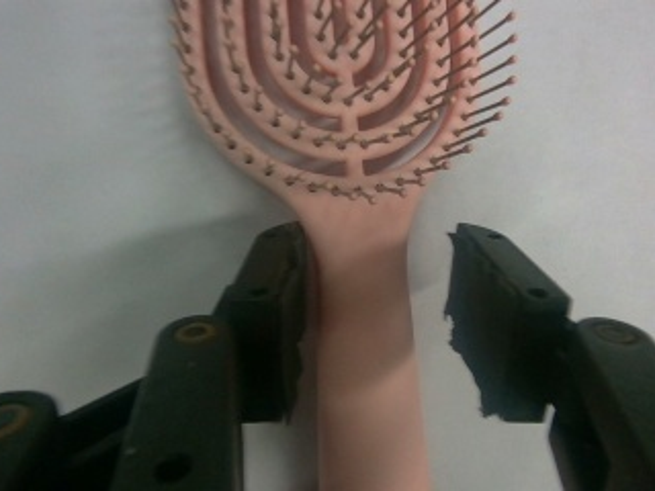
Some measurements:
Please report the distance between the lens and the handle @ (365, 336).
8.9 cm.
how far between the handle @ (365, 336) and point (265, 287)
About 2.6 cm apart.
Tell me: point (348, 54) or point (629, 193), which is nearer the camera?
Point (348, 54) sits closer.
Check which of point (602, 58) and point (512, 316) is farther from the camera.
Point (602, 58).
